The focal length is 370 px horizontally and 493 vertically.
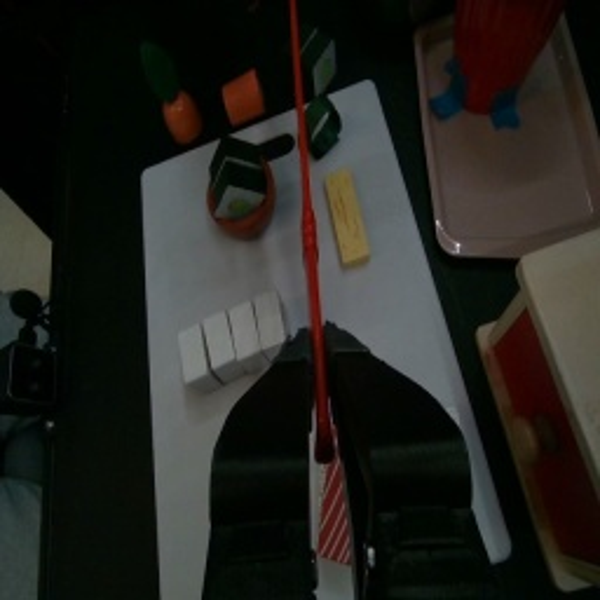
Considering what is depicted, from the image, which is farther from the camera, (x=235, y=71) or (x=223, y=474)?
(x=235, y=71)

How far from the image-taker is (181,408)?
0.333 meters

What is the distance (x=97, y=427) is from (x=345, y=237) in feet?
0.881

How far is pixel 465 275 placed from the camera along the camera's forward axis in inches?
12.73

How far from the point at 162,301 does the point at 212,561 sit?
0.332 m

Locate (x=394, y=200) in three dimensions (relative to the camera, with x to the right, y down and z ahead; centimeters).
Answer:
(9.0, -7.1, 35.8)

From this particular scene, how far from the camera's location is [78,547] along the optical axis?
0.312 metres

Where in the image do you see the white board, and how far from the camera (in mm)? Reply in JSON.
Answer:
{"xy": [202, 247], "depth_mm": 384}

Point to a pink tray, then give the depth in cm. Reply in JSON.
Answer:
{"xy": [495, 165], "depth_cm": 34.8}

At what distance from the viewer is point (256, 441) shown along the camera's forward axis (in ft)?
0.248

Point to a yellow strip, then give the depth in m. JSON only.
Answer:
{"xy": [350, 216], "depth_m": 0.350}

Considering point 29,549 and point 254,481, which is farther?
point 29,549

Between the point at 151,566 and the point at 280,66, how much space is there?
411 millimetres

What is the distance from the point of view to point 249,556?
0.068 m

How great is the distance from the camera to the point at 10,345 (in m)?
0.357

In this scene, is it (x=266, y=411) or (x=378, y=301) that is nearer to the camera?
(x=266, y=411)

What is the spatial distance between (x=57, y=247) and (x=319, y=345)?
42.2 cm

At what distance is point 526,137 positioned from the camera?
1.151 ft

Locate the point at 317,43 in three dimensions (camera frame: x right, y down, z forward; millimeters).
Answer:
(17, -204, 392)

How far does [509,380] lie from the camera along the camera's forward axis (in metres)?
0.276
